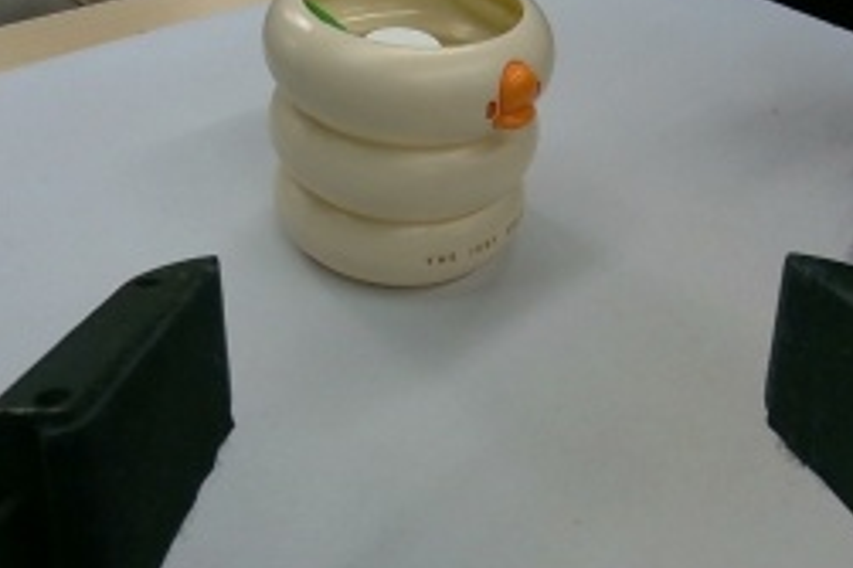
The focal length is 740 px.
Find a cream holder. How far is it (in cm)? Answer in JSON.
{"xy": [402, 117], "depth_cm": 23.0}
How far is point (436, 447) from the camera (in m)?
0.23
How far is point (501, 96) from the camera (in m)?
0.23
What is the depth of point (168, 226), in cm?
30.1
